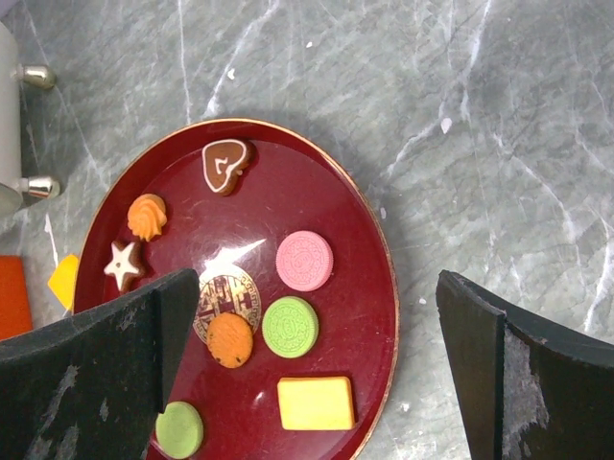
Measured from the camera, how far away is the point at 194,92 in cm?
38.7

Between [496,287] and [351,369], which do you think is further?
[351,369]

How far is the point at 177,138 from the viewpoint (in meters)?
0.358

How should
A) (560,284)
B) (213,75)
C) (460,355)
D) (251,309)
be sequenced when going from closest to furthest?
1. (460,355)
2. (560,284)
3. (251,309)
4. (213,75)

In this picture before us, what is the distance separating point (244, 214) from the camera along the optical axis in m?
0.347

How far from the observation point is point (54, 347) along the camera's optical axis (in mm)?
79

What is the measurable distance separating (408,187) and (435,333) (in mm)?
103

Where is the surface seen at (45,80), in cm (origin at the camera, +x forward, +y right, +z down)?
(46.3, -28.2, -16.1)

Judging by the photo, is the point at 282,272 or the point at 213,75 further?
the point at 213,75

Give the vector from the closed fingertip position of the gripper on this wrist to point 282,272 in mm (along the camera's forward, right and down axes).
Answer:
(168, -22, 14)

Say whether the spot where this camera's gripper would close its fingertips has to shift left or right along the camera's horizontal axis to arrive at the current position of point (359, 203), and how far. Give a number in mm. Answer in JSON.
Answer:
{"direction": "right", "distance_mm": 34}

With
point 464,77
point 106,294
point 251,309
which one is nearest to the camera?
point 464,77

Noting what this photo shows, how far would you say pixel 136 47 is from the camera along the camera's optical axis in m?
0.425

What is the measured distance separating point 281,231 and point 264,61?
14.8cm

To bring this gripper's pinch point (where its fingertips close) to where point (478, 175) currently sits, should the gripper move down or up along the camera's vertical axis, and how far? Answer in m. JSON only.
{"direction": "up", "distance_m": 0.054}

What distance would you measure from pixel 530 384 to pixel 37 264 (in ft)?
1.656

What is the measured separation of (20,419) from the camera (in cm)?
6.9

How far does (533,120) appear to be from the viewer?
26.0 centimetres

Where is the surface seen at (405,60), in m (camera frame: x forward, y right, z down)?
(0.302, 0.073, -0.125)

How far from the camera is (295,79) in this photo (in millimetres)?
341

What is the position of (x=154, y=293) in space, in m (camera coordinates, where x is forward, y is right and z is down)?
(0.117, -0.042, 0.018)

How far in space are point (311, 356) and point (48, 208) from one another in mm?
339

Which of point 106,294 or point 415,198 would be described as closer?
point 415,198

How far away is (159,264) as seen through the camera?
1.254 ft

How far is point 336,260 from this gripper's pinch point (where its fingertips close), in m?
0.159

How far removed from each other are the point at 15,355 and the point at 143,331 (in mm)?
38

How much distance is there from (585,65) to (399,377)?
236 mm
